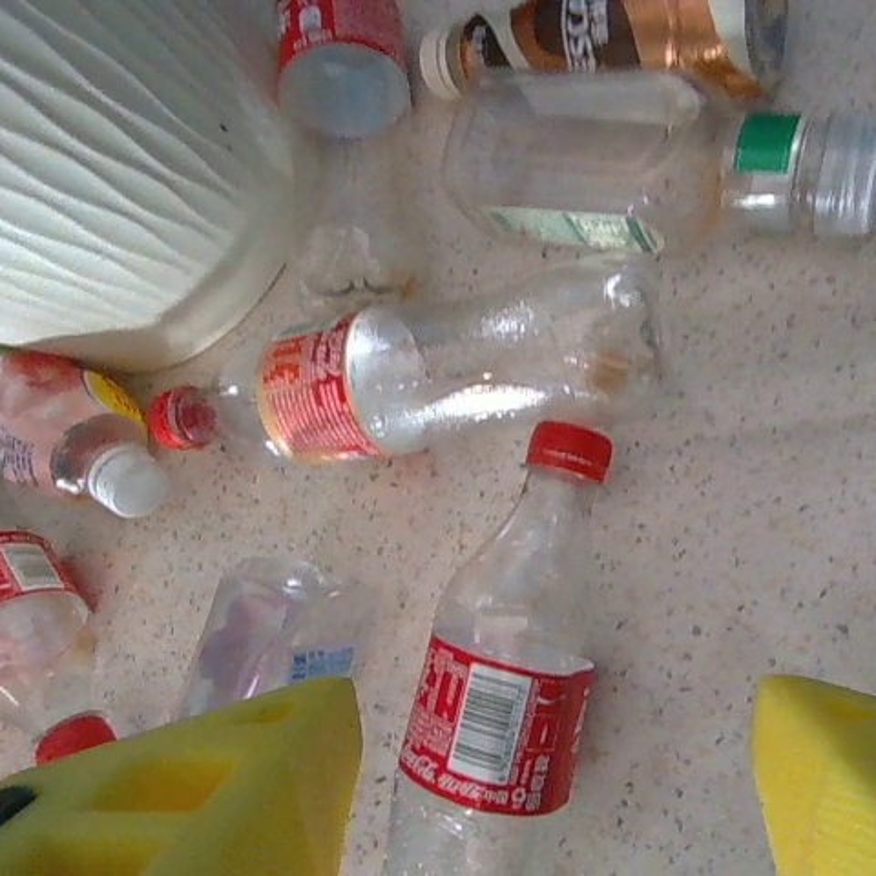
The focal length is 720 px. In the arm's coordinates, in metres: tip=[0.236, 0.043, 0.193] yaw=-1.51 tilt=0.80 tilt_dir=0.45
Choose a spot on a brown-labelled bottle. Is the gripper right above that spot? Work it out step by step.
Brown-labelled bottle: pixel (595, 37)
Spot straight below the gripper: (732, 664)
Offset right in the image ≈ -0.027 m
Offset up in the image ≈ 0.232 m
Image right, in the arm's axes = (cos(yaw), sin(yaw)) = (cos(-1.51), sin(-1.51)) = (0.061, -0.998)
Image up, in the arm's axes = (-sin(yaw), cos(yaw)) = (0.998, 0.061)
Move = offset right × image right + offset up × image up = -0.027 × (0.061, -0.998) + 0.232 × (0.998, 0.061) = (0.230, 0.041) m
New position = tip + move = (0.236, 0.043) + (0.230, 0.041) = (0.466, 0.084) m
Length of the move = √(0.230² + 0.041²) = 0.234 m
Lined up (within 0.02 m)? 0.234 ≥ 0.02, so no
